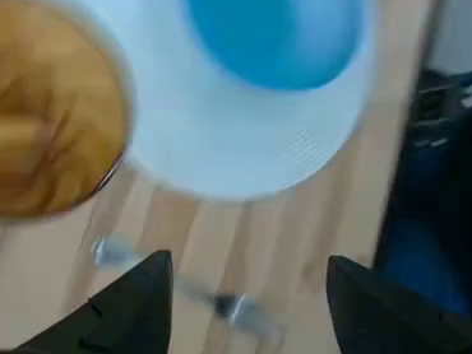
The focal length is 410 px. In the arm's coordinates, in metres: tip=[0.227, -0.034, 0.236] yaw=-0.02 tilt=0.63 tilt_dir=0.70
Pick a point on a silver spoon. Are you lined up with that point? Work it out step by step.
Silver spoon: pixel (237, 310)
Spot straight below the gripper: (84, 238)
Error right in the picture ≈ 0.142 m
Error up in the picture ≈ -0.069 m
Picture right, in the arm's axes = (cos(yaw), sin(yaw)) = (cos(-0.02), sin(-0.02)) = (1.000, -0.020)
Picture up, in the arm's axes = (-sin(yaw), cos(yaw)) = (0.020, 1.000)
Move = error right × picture right + error up × picture up = 0.142 × (1.000, -0.020) + (-0.069) × (0.020, 1.000) = (0.141, -0.072) m
Target = tip + move = (0.227, -0.034) + (0.141, -0.072) = (0.368, -0.106) m
Distance to move = √(0.141² + (-0.072)²) = 0.158 m
Lined up (within 0.02 m)? 0.158 ≥ 0.02, so no
